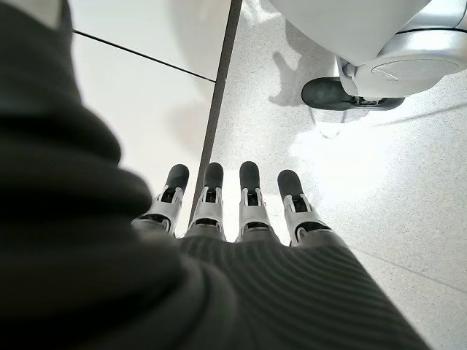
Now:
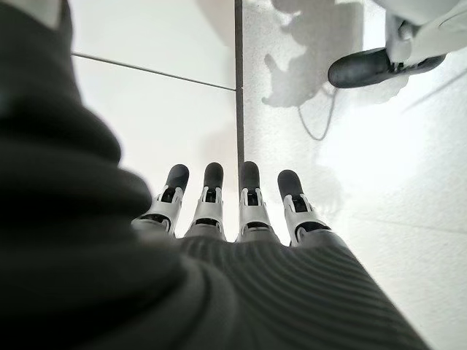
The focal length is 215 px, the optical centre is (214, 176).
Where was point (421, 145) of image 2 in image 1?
[362, 175]
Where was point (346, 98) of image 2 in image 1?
[313, 116]
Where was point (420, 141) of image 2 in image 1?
[362, 171]
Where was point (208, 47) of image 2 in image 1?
[192, 33]
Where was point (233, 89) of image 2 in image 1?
[213, 80]
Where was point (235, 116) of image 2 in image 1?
[209, 106]
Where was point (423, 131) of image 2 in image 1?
[367, 163]
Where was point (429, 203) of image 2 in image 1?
[355, 226]
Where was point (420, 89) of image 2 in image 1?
[375, 125]
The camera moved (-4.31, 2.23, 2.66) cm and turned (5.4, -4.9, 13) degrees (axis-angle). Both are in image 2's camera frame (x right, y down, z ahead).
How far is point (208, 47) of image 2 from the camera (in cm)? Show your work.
Same point in image 1: (192, 33)
Lens distortion: small
Corrected for the turn = (192, 33) rotated by (-5.4, 4.9, -13) degrees = (184, 68)
Disparity in x = 184 - 208 = -24 px
Pixels from centre = 184 - 214 = -30 px
Depth = (focal length × move right - pixels from centre × move ahead) / disparity = (215 × (-4.31) - (-30) × 2.66) / (-24) = (-926.65 - (-79.8)) / (-24) = -846.85 / (-24) = 35.3 cm
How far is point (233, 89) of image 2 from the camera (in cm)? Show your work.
Same point in image 1: (213, 80)
Lens distortion: small
Corrected for the turn = (213, 80) rotated by (-5.4, 4.9, -13) degrees = (212, 104)
Disparity in x = 212 - 233 = -21 px
Pixels from centre = 212 - 214 = -2 px
Depth = (focal length × move right - pixels from centre × move ahead) / disparity = (215 × (-4.31) - (-2) × 2.66) / (-21) = (-926.65 - (-5.32)) / (-21) = -921.33 / (-21) = 43.9 cm
